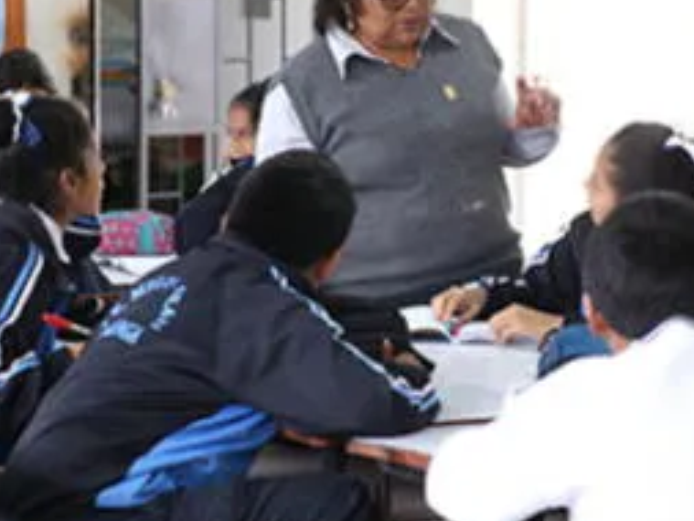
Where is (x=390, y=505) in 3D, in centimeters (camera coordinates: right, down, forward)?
(6, 36, 362)

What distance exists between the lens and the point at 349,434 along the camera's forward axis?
3.28 metres

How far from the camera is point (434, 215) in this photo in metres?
4.52

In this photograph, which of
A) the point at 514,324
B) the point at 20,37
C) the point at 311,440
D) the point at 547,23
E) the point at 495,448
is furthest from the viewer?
the point at 547,23

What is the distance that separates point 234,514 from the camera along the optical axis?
3.33m

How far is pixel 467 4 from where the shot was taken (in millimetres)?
8759

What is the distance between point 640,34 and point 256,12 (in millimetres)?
2740

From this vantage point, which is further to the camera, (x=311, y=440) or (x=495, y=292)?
(x=495, y=292)

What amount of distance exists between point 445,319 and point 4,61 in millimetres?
2600

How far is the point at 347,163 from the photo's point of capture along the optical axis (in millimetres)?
4481

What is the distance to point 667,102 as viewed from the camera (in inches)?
414

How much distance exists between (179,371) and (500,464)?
690mm

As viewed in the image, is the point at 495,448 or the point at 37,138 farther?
the point at 37,138

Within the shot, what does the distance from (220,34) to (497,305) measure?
13.4 feet

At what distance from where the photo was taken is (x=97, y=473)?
11.0ft

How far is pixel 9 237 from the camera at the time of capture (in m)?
3.78

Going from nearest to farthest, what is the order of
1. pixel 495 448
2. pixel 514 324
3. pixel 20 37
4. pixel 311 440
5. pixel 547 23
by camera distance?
pixel 495 448
pixel 311 440
pixel 514 324
pixel 20 37
pixel 547 23

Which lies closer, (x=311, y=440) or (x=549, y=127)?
(x=311, y=440)

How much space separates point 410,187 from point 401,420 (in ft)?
4.24

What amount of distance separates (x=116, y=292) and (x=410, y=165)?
88cm

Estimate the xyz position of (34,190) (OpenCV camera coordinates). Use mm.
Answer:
(-488, -109, 3898)

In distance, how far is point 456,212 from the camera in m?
4.54

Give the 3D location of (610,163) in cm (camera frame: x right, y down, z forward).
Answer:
(42, -15, 391)
